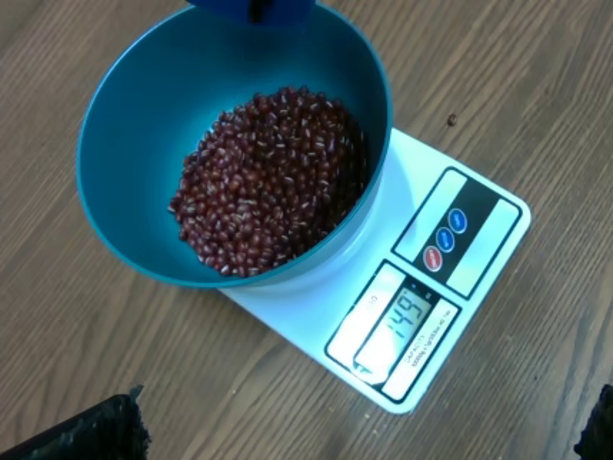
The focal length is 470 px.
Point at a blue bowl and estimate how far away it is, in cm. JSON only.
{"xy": [203, 62], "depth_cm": 28.3}
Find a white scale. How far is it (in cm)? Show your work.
Pixel: (375, 312)
Edge pixels: (312, 358), (454, 160)
Size in the image = sqrt((454 - 312)^2 + (358 - 160)^2) = 244 px
True size ≈ 15.1 cm
Distance from the camera = focal length * true size / size in the image = 470 * 15.1 / 244 = 29.1 cm
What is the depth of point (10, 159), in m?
0.380
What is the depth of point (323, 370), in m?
0.292
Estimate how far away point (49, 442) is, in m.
0.071
